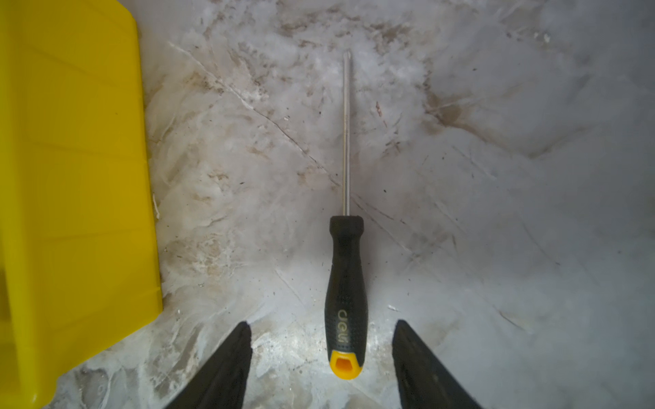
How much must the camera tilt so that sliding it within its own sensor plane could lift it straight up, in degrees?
81
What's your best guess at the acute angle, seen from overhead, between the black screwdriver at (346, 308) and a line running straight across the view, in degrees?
89
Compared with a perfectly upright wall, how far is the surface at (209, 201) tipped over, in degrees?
90
